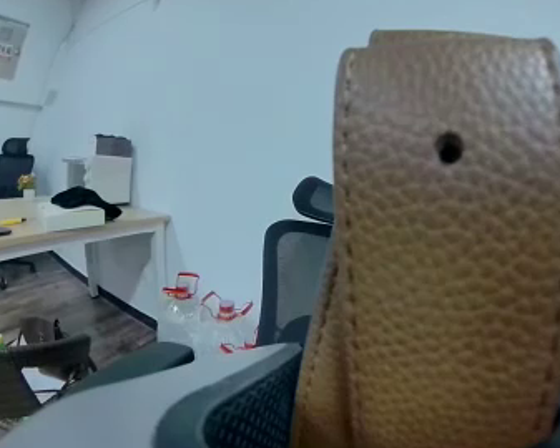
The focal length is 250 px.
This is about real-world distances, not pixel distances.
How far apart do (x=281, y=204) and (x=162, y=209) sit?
0.73 meters

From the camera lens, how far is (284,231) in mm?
818

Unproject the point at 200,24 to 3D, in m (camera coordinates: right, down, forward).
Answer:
(-0.512, -1.042, 1.218)

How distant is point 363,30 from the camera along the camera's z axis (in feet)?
2.71

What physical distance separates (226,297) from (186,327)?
0.837ft

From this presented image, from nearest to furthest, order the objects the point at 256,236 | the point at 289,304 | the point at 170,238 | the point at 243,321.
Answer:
the point at 289,304
the point at 243,321
the point at 256,236
the point at 170,238

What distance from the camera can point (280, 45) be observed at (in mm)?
1004

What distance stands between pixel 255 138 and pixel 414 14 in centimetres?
83.9

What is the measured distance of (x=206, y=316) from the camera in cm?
100.8

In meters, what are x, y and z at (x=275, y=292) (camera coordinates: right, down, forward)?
(-0.020, 0.199, 0.745)

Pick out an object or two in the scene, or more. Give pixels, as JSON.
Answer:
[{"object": "bag", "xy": [452, 272]}]

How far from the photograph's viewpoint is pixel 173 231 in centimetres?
138.2

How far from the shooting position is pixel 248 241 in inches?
45.69

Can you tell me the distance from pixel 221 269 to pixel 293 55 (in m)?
1.01

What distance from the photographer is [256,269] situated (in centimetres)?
116.0

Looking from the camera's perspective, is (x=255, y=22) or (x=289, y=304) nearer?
(x=289, y=304)

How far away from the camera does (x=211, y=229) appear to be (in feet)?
4.11

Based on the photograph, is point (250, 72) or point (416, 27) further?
point (250, 72)
